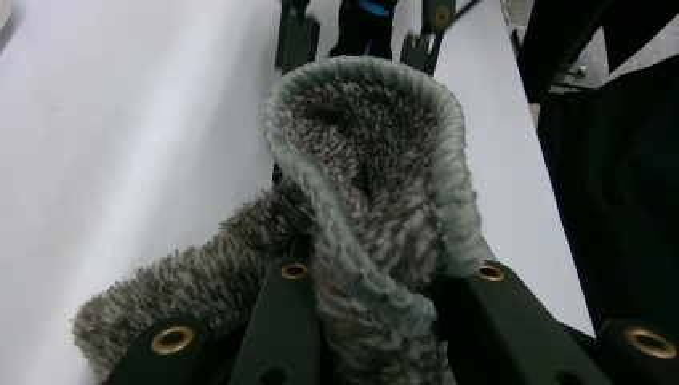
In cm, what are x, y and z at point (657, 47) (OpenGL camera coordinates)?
(121.1, 55.4, -131.8)

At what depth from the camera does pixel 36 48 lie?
20.3 centimetres

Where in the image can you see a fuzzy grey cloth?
[367,161]

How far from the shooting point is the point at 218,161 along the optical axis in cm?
18.0

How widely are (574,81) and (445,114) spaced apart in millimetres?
1397

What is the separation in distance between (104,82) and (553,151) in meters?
0.346

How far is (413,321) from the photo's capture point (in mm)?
67

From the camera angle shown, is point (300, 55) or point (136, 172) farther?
point (136, 172)

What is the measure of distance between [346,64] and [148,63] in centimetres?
16.9

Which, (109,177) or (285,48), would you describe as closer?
(285,48)

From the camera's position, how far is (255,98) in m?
0.204

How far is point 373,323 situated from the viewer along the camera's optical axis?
0.066m

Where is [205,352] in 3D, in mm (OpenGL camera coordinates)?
(-24, -28, -61)

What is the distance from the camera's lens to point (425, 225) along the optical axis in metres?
0.074

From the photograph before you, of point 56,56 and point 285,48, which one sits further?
point 56,56

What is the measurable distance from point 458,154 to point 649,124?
0.311m

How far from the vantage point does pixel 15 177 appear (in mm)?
164

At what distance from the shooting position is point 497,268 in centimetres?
7.7
